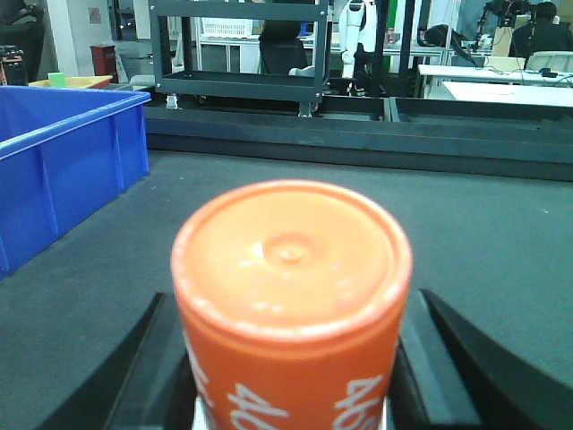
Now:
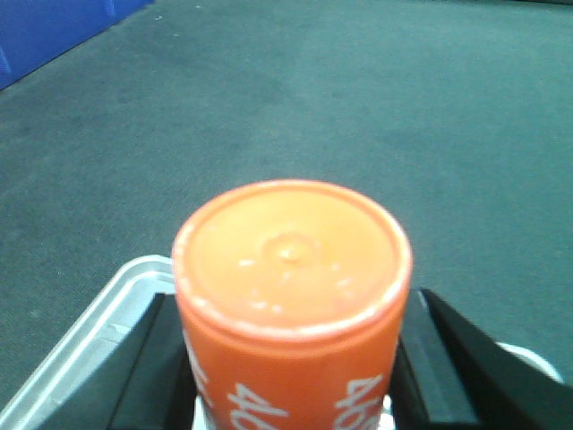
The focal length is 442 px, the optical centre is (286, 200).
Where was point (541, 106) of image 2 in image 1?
hidden
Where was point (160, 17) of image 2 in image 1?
[155, 187]
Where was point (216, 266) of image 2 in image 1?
moved
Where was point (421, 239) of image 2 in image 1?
hidden
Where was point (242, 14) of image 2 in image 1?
[214, 183]
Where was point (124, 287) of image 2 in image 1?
hidden
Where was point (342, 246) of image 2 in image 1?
moved
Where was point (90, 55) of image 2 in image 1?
[108, 217]
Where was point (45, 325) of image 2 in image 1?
hidden
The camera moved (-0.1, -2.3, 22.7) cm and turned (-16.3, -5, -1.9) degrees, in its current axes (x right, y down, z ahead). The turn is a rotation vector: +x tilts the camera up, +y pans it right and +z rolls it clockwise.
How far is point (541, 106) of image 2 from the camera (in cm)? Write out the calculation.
Same point in image 1: hidden, so can't triangulate
Estimated depth ≈ 44.6 cm
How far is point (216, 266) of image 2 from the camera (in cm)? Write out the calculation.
Same point in image 1: it moved, so can't triangulate
Estimated depth ≈ 7.9 cm
